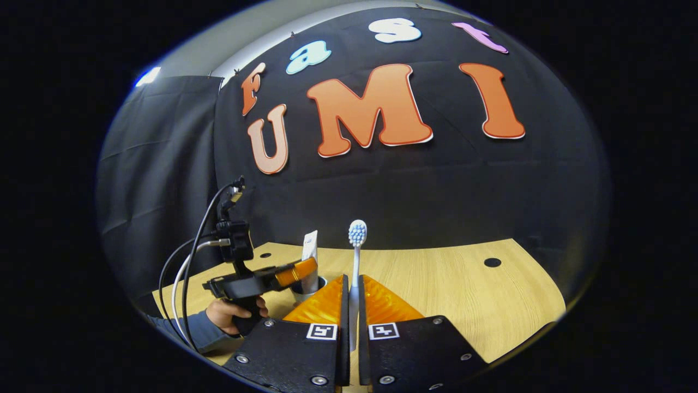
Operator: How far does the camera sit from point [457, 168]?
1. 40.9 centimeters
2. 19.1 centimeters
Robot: 1
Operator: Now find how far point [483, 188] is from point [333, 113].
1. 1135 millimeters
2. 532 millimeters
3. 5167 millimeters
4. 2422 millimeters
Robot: 2
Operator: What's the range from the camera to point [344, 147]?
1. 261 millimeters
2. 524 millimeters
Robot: 2
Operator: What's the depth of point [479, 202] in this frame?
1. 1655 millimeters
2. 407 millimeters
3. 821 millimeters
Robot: 2
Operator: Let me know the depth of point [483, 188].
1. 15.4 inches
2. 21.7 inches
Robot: 1
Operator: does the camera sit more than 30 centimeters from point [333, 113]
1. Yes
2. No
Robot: 1
